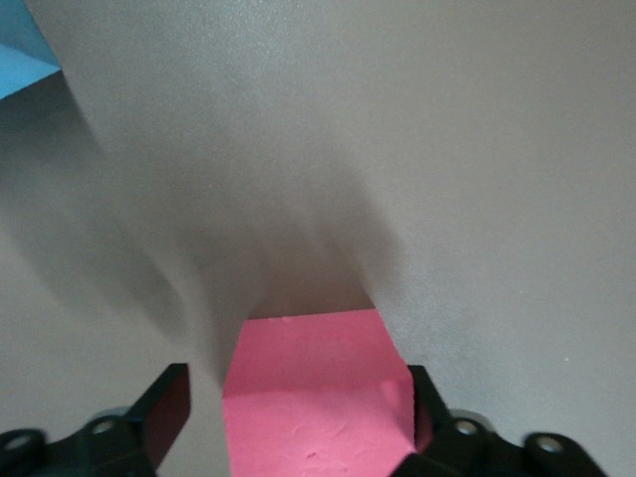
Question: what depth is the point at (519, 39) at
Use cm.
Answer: 15.7 centimeters.

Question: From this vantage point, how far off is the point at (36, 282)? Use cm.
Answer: 16.8 centimeters.

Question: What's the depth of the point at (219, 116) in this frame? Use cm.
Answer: 15.8 centimeters.

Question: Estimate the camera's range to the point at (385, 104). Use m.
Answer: 0.160 meters.

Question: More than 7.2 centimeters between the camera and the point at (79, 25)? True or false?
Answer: True.

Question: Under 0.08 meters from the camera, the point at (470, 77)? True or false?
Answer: False.

